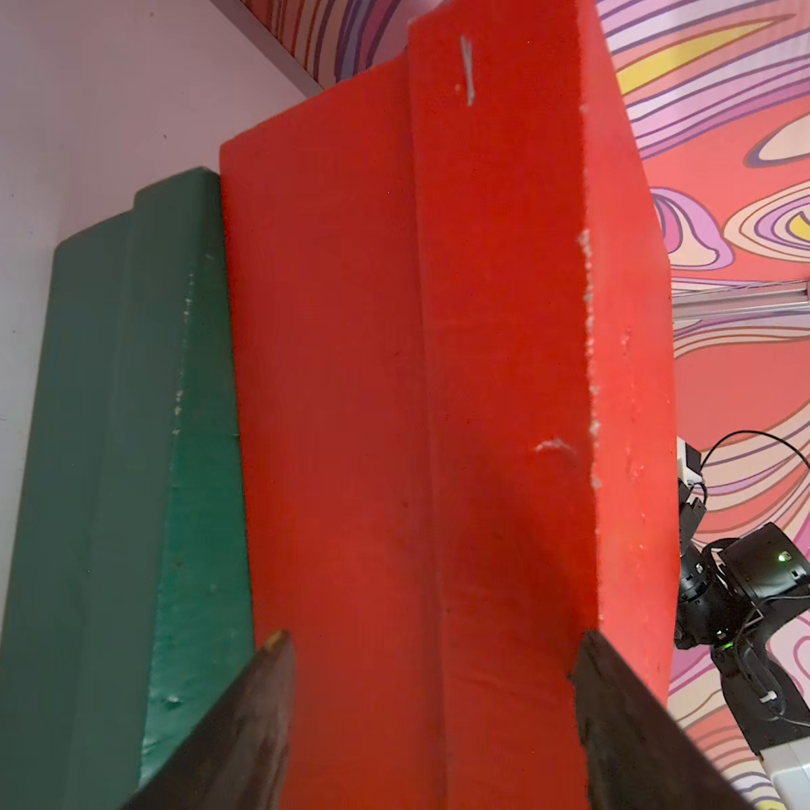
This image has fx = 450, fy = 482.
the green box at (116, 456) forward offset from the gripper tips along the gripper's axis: 7 centimeters
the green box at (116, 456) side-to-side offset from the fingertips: 11 centimeters left
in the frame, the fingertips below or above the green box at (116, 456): below
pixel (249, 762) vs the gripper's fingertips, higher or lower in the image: lower
